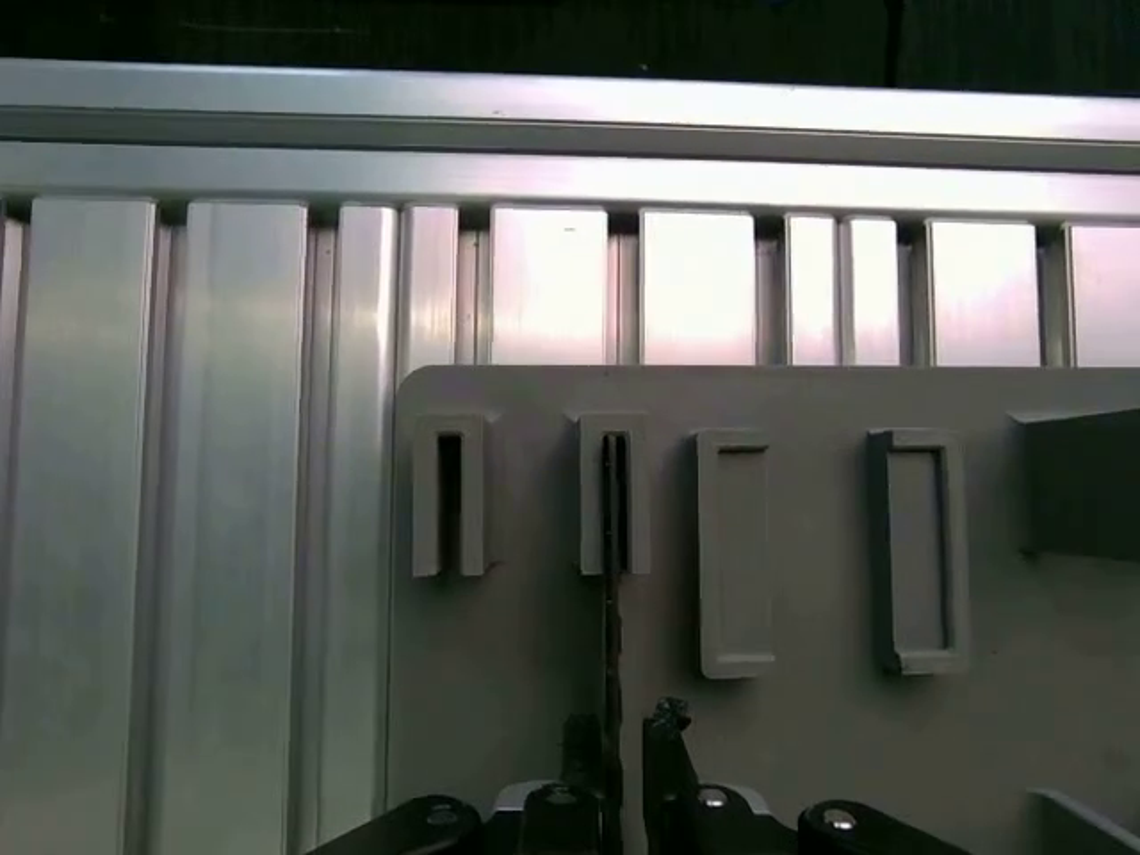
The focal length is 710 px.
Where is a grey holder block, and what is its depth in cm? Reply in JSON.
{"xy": [916, 497], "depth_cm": 17.1}
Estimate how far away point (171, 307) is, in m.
0.180
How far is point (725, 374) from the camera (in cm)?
18.0
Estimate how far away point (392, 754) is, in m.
0.173
